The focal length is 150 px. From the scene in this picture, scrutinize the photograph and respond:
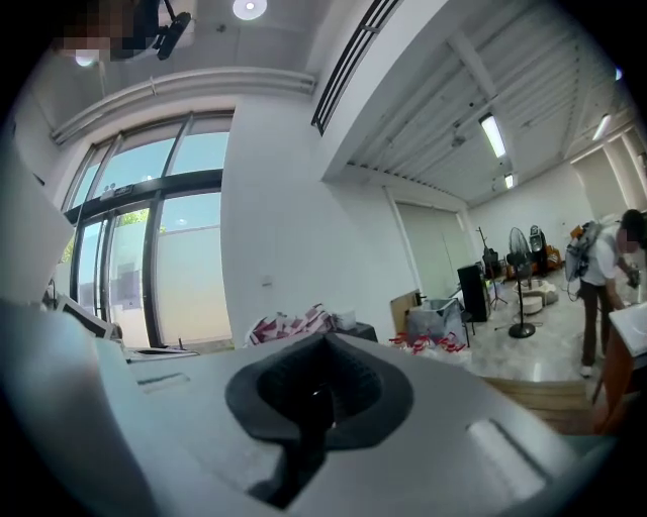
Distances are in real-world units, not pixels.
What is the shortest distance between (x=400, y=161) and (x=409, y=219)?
102.2 cm

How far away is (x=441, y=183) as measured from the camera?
260.8 cm

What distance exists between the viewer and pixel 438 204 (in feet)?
9.656

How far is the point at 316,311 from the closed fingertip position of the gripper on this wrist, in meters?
0.655

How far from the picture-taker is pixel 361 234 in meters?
1.759

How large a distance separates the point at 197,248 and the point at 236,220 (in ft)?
1.848

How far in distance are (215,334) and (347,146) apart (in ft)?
7.333

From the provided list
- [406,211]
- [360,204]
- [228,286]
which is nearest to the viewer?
[228,286]

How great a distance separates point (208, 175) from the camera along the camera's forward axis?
4.661 feet

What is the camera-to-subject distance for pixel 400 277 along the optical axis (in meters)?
1.857

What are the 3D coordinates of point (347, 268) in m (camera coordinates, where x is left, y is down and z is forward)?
(-0.226, 0.107, 1.568)

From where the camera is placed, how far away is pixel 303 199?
5.133 ft

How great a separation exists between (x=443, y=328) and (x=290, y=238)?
1.762m

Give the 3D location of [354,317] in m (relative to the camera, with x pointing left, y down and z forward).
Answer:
(-0.127, 0.263, 0.643)

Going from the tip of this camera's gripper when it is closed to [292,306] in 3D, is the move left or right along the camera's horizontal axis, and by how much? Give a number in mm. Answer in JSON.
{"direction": "left", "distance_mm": 274}

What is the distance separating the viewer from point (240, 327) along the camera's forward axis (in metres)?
1.067

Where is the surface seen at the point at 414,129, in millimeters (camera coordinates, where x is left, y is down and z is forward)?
(-1066, -1526, 1350)

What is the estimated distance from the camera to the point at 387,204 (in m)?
2.128

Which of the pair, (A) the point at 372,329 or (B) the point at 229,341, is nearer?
(A) the point at 372,329

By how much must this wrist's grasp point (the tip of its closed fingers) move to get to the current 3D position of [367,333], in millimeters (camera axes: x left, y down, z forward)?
(-180, 259, 474)

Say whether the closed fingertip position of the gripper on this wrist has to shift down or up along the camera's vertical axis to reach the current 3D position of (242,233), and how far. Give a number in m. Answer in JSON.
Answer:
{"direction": "up", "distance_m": 0.264}

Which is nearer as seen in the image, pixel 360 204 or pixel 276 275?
pixel 276 275

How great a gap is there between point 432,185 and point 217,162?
380.2cm

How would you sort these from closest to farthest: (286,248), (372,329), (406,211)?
(372,329) → (286,248) → (406,211)

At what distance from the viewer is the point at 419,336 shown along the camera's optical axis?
57.93 inches

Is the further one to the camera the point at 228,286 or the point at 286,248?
the point at 286,248

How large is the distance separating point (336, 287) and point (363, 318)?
1.467ft
